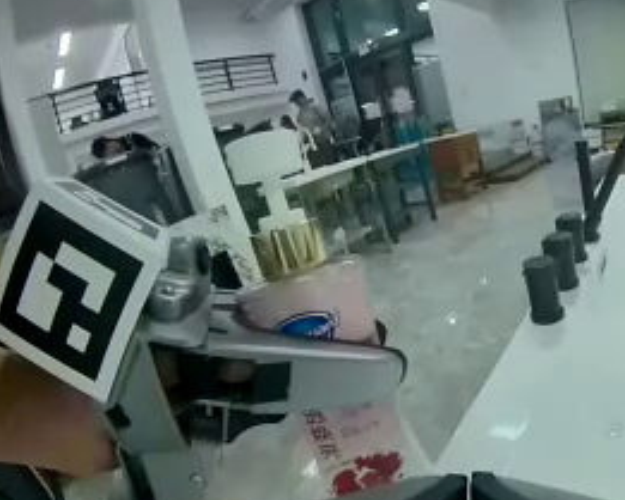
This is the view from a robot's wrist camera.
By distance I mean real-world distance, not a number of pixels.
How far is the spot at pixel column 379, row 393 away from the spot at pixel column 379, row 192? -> Around 298.9 cm
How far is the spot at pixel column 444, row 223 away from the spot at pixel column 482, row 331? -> Around 206.9 cm
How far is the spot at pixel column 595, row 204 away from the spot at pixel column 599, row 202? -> Around 1.4 cm
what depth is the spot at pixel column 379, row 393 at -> Around 17.9 cm
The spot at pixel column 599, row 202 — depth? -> Around 50.4 cm
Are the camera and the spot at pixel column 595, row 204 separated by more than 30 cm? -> Yep
